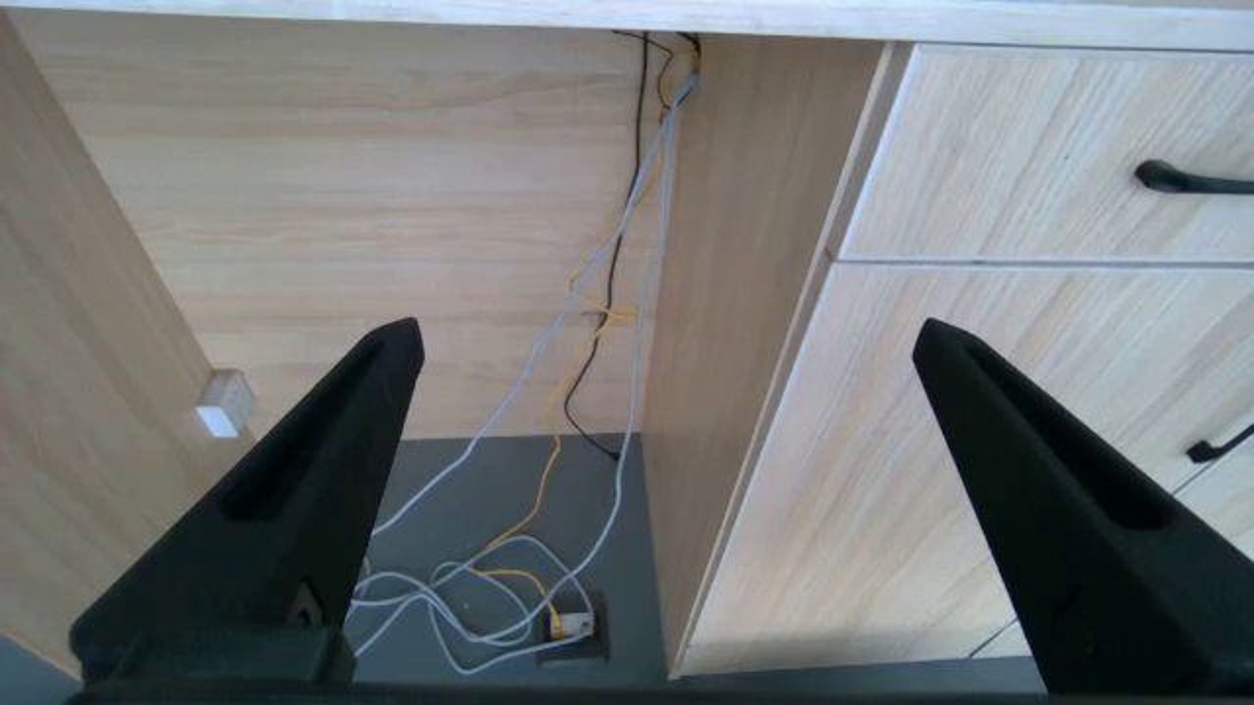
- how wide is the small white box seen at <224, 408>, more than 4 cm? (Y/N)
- Y
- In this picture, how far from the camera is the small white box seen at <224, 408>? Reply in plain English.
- The small white box seen at <224, 408> lies at roughly 102.9 cm from the camera.
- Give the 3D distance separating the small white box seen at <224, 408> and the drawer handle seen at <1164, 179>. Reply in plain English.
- The vector from the small white box seen at <224, 408> to the drawer handle seen at <1164, 179> has a length of 116.0 cm.
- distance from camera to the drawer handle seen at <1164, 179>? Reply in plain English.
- Along the camera's viewing axis, the drawer handle seen at <1164, 179> is 35.9 cm out.
